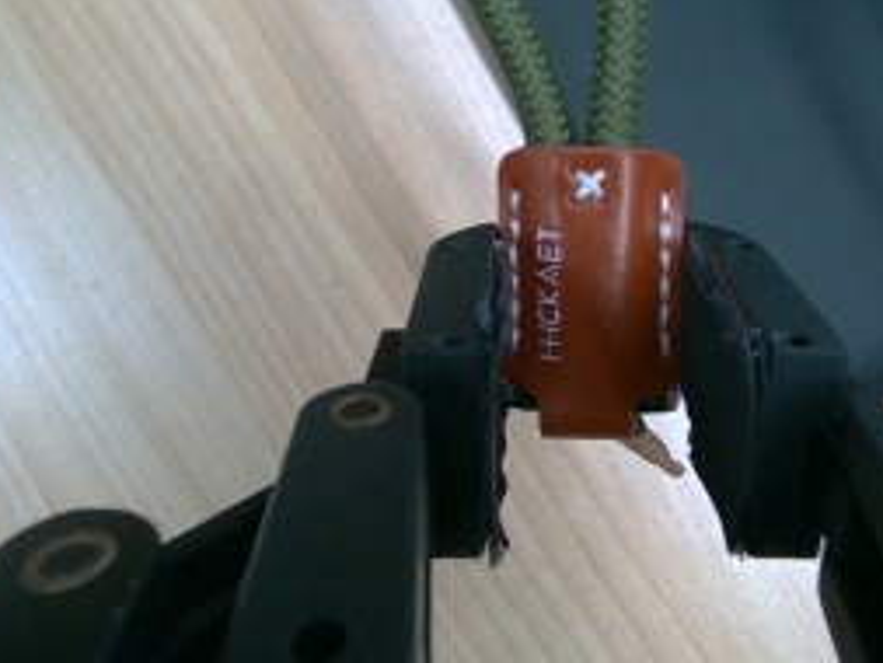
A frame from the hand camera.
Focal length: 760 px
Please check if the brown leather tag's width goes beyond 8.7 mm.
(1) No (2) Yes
(2) Yes
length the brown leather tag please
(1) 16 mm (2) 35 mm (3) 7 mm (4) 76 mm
(2) 35 mm
